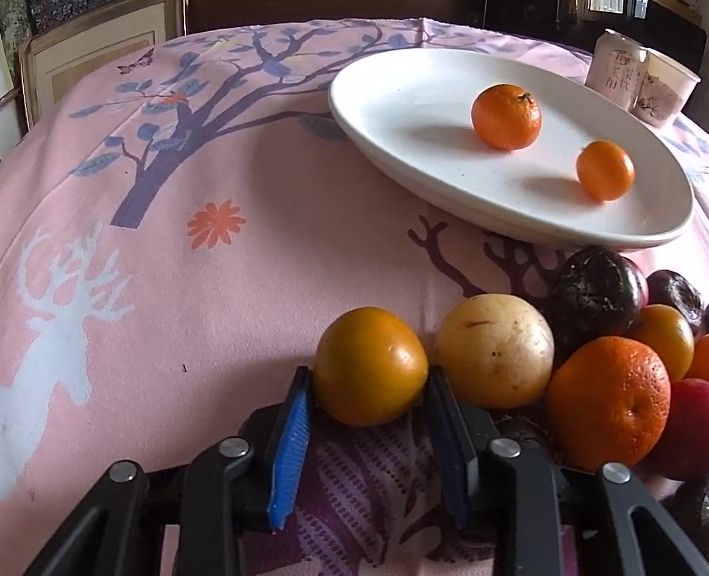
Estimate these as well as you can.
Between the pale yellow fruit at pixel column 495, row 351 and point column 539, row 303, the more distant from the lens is point column 539, row 303.
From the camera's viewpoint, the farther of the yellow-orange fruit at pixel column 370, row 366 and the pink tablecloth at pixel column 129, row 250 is the pink tablecloth.
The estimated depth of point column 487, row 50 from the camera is 14.9 in.
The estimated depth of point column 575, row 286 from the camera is 4.7 in.
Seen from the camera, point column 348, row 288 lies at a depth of 6.2 in.
